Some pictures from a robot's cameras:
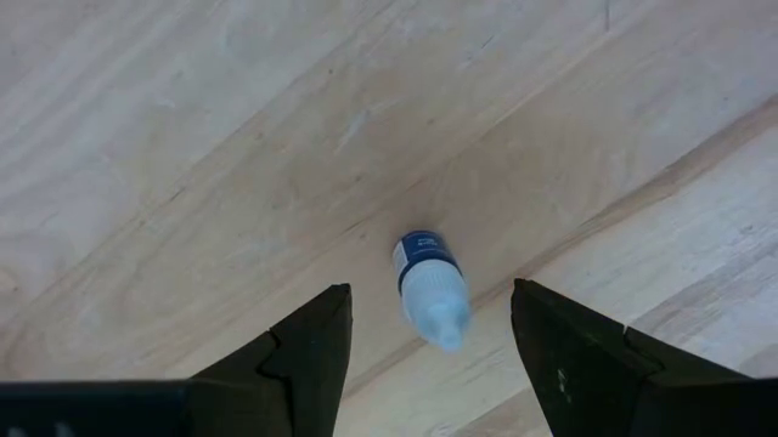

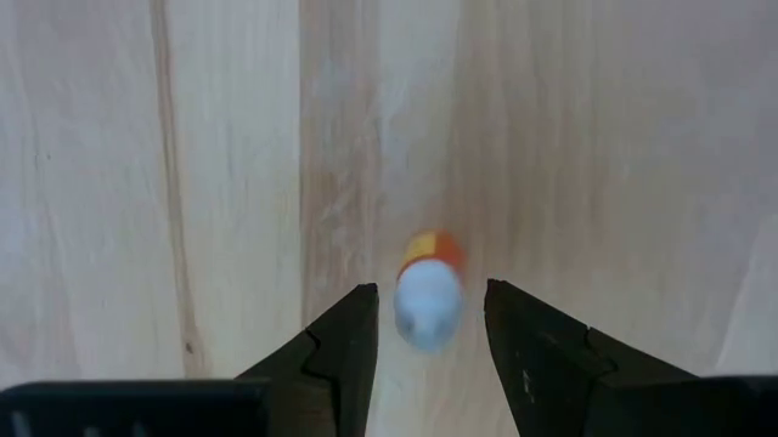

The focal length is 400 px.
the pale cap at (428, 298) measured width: 0.6 inches
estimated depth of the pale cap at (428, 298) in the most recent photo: 3.7 inches
